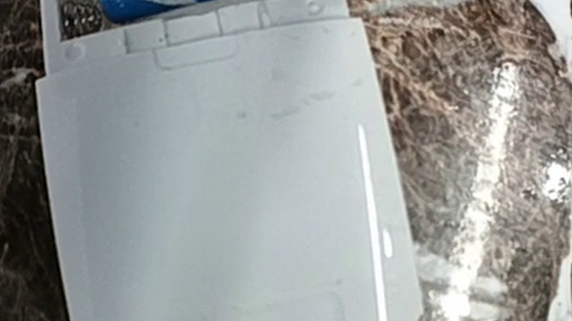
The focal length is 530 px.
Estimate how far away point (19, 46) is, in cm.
9.5
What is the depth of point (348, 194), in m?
0.077
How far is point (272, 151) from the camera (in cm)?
7.7
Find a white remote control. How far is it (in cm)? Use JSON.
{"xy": [237, 318], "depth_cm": 7.7}
